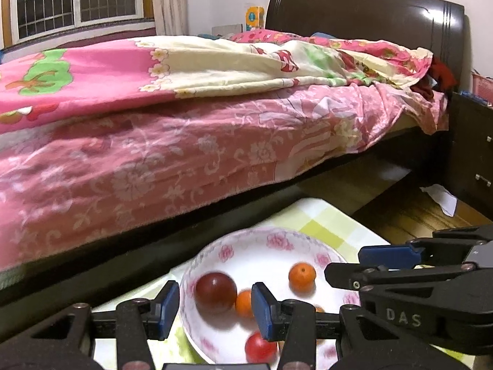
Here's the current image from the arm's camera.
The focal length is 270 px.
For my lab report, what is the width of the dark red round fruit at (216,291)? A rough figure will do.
About 4 centimetres.
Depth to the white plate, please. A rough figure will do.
About 32 centimetres.
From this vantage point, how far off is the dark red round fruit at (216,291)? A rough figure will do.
About 25 centimetres.
